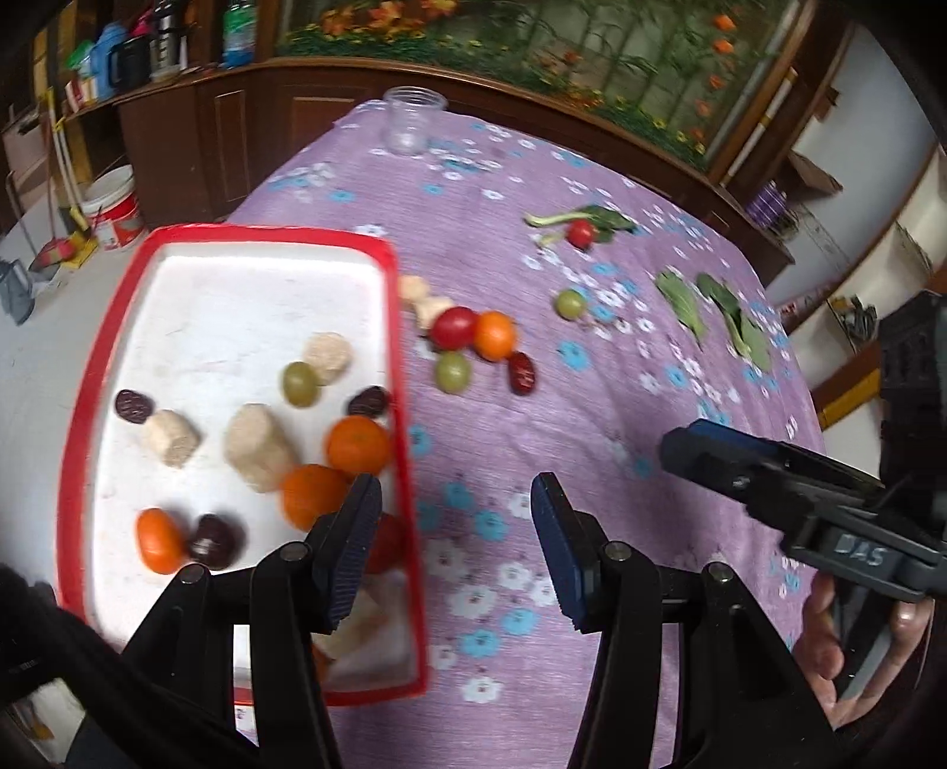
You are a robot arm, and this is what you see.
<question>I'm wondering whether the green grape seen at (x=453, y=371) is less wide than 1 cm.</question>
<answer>no</answer>
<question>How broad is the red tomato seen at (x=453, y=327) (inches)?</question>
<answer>Looks like 1.1 in.</answer>
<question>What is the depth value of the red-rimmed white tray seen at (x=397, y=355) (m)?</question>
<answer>About 0.219 m from the camera.</answer>
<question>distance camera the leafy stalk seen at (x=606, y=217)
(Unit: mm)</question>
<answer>It's about 428 mm away.</answer>
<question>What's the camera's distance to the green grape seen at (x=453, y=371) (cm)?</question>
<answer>23.3 cm, roughly.</answer>
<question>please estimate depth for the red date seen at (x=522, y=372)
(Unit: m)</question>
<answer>Roughly 0.251 m.</answer>
